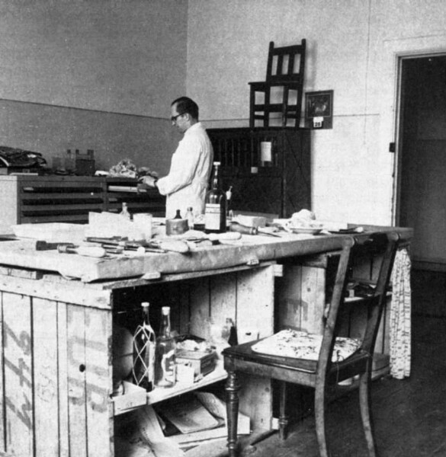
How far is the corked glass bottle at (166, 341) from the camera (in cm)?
266.4
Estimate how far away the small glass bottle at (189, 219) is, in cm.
353.1
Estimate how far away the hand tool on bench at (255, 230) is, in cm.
333.5
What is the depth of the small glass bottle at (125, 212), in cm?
343.1
